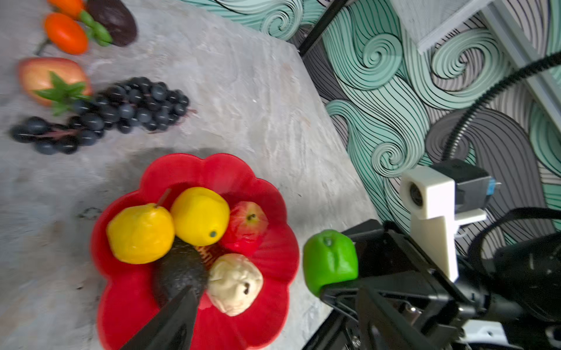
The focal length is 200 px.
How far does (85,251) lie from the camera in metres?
0.213

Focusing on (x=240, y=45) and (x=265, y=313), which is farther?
(x=240, y=45)

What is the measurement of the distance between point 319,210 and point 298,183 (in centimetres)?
7.8

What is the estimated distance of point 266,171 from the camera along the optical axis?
1.350 feet

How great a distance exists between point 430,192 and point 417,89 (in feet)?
1.875

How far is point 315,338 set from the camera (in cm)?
34.4

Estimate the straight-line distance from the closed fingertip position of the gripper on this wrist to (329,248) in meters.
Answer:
0.077

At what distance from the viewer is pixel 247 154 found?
1.309 ft

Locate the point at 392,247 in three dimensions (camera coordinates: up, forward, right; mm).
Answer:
(-62, 194, 115)

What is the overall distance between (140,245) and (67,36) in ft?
0.915

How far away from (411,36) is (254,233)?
0.580 metres

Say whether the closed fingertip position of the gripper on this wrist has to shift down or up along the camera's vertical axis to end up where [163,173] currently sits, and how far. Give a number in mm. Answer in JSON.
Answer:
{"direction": "up", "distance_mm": 59}

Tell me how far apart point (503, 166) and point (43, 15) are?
36.02 inches

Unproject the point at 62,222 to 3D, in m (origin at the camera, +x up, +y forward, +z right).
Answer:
(-0.043, 0.211, -0.230)

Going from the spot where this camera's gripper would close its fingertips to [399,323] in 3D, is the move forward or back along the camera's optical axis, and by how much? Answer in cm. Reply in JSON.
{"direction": "back", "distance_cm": 2.6}

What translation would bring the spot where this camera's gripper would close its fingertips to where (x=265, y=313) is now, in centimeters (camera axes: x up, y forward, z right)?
(-11.8, 17.1, -1.4)

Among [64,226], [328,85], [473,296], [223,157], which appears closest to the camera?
[473,296]

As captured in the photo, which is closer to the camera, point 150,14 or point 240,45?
point 150,14

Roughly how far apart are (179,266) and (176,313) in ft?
0.528

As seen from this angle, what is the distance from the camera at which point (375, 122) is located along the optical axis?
655 millimetres

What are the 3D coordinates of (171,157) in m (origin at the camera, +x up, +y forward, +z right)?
(0.028, 0.254, -0.135)

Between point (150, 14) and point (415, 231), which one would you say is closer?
point (415, 231)

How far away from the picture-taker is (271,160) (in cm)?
43.2

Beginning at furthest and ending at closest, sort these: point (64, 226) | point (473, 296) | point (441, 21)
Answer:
point (441, 21) > point (64, 226) > point (473, 296)

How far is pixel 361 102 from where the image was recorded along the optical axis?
670 mm

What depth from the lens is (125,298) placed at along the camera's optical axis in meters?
0.193

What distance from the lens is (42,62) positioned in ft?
0.684
